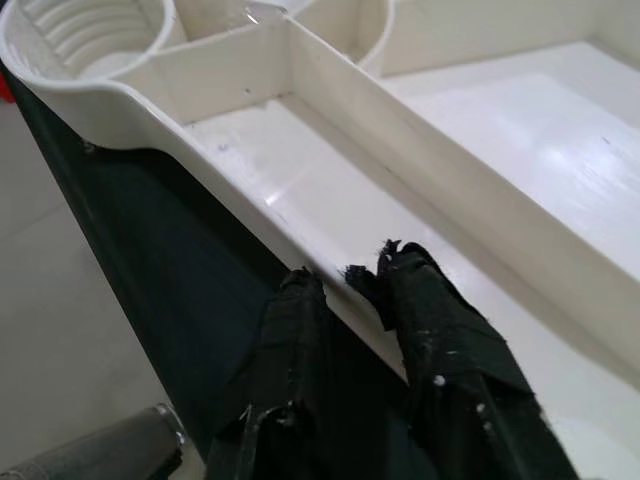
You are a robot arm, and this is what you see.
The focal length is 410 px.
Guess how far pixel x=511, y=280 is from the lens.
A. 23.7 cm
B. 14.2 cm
B
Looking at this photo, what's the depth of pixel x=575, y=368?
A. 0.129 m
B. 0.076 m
A
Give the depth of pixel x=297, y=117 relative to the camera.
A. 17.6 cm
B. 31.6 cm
A
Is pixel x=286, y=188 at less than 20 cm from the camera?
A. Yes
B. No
A
